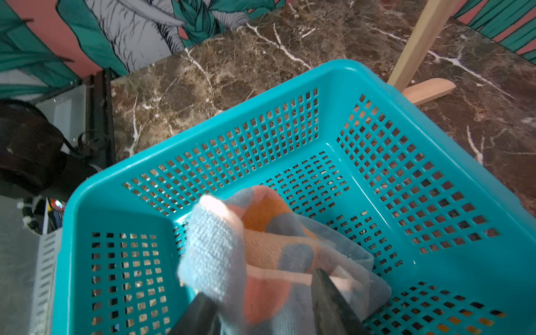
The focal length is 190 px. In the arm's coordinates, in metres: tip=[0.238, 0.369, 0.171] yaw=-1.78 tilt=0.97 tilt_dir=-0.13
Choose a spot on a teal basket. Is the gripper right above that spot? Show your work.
Teal basket: pixel (203, 134)
Spot straight below the gripper: (279, 281)
Offset right in the image ≈ -0.075 m
Offset up in the image ≈ 0.130 m
Image right, in the arm's axes = (cos(yaw), sin(yaw)) = (cos(-1.78), sin(-1.78)) = (-0.208, -0.978)
Image up, in the arm's axes = (-sin(yaw), cos(yaw)) = (0.978, -0.208)
Move = offset right * image right + offset up * image up = -0.075 * (-0.208, -0.978) + 0.130 * (0.978, -0.208) = (0.143, 0.046) m
Goal = tip + move = (0.238, 0.369) + (0.143, 0.046) = (0.381, 0.415) m
Distance to move = sqrt(0.143^2 + 0.046^2) = 0.150 m
Lined up (within 0.02 m)? 0.150 >= 0.02, so no
